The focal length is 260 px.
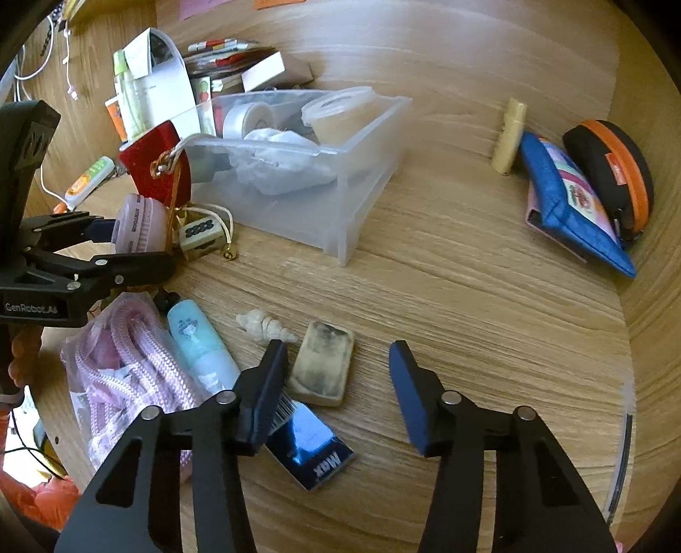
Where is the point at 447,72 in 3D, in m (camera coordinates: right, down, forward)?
(0.141, -0.267, 0.232)

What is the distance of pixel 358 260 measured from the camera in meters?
0.17

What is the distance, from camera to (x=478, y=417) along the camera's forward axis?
64 mm

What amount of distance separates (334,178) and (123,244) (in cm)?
12.6

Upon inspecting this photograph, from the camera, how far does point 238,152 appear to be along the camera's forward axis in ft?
0.43

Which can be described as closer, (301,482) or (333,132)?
(301,482)

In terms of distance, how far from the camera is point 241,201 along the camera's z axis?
0.562 ft

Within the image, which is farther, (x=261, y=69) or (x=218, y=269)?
(x=261, y=69)

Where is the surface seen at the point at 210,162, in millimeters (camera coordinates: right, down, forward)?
(-84, -81, 149)

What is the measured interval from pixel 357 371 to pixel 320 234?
0.09 meters

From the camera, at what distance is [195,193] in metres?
0.19

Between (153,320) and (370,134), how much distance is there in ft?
0.53

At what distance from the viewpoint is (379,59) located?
251 mm

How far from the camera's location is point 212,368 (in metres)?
0.11

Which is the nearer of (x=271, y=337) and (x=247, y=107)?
(x=271, y=337)

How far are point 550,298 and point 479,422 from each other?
5.92 inches

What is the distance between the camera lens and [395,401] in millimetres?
115

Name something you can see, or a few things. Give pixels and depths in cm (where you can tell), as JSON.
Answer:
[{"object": "tape roll", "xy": [247, 117], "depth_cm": 21.8}, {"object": "black-orange case", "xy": [613, 170]}, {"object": "seashell", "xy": [264, 326], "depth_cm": 13.2}, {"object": "lidded tub", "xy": [341, 115], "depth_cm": 17.3}, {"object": "worn eraser", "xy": [324, 368], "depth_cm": 11.8}, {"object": "blue pouch", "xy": [570, 200]}]
